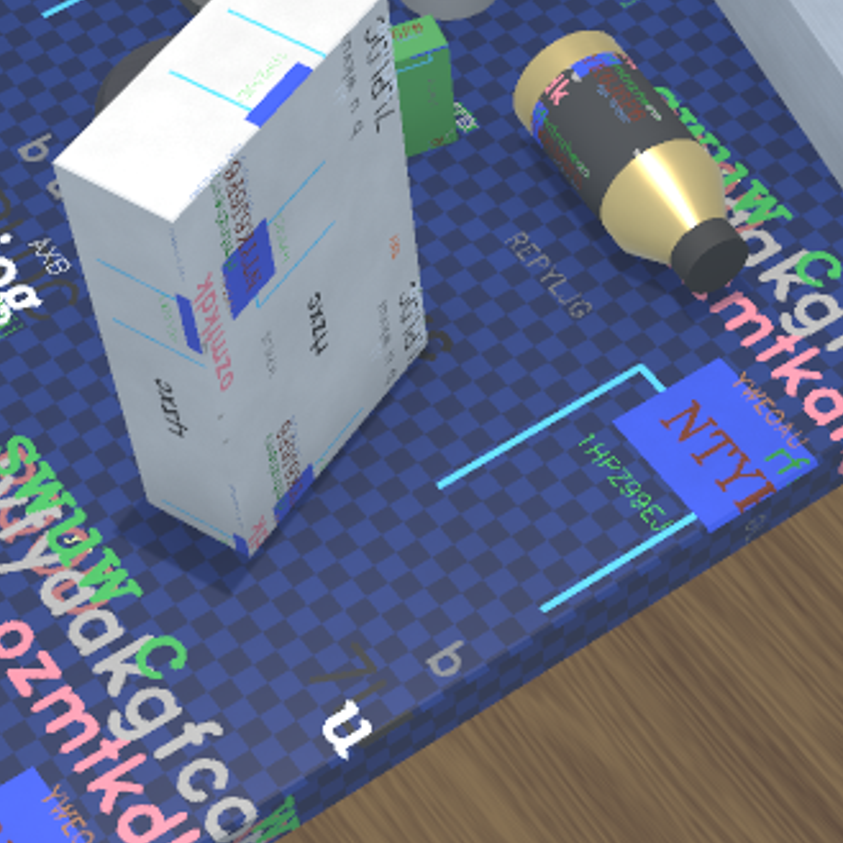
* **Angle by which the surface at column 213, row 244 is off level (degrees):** 90°
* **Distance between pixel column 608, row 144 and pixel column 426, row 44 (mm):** 88 mm
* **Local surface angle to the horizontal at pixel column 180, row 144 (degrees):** 0°
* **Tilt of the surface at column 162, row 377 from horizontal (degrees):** 90°
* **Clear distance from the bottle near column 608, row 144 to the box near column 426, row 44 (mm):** 25 mm
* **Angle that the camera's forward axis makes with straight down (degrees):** 36°
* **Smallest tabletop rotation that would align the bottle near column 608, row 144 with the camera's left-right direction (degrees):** 61°
